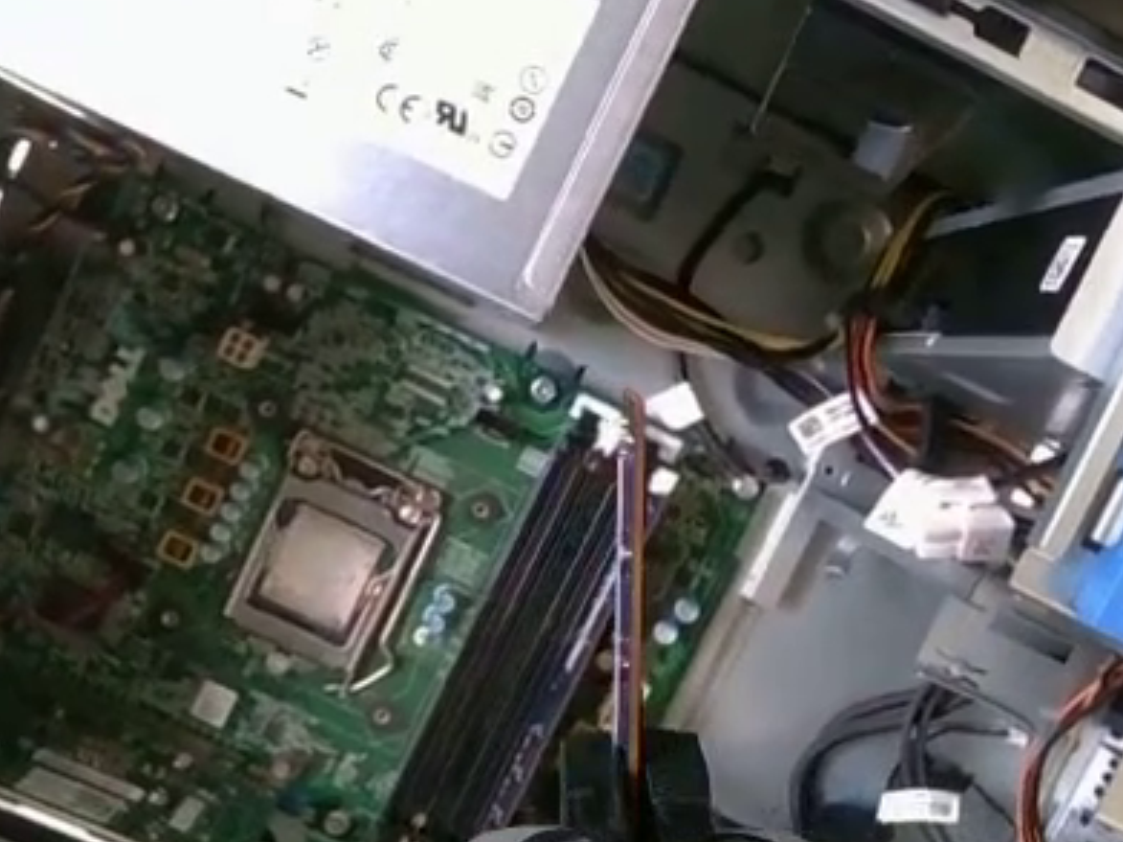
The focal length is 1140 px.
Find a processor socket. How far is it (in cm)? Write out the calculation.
Pixel: (328, 573)
Endpoints: (293, 651), (374, 464)
Apparent size = √((374 - 293)² + (651 - 464)²) = 204 px
Physical size ≈ 6.6 cm
Depth = focal length · physical size / apparent size = 1140 · 6.6 / 204 = 36.9 cm
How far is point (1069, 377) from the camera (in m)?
0.23
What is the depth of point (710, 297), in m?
0.37
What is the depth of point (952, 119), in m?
0.22
